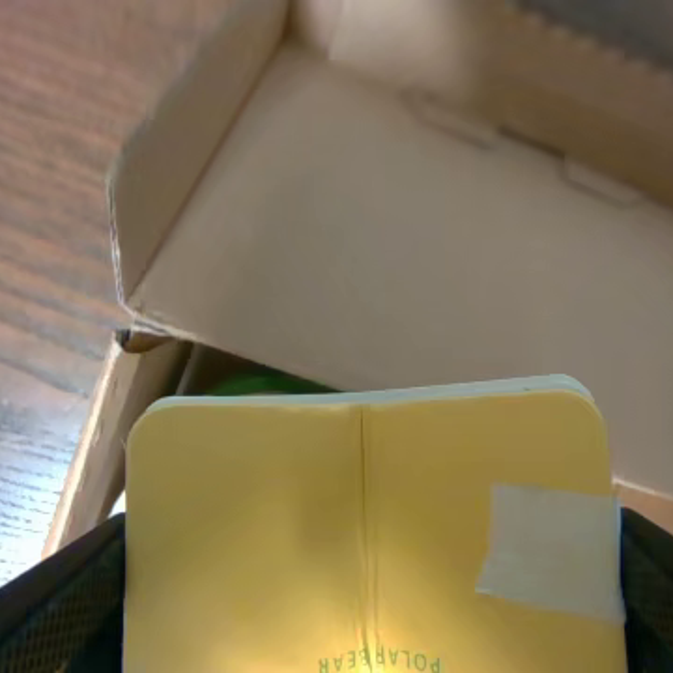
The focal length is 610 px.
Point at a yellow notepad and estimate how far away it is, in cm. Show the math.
Location: (374, 529)
Edges: (127, 530), (615, 522)
Size in the image = sqrt((615 - 127)^2 + (530 - 522)^2) = 488 px
True size: about 6.3 cm
Depth = focal length * true size / size in the image = 610 * 6.3 / 488 = 7.9 cm
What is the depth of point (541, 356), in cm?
16.4
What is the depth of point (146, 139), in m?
0.12
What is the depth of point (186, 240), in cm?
14.4
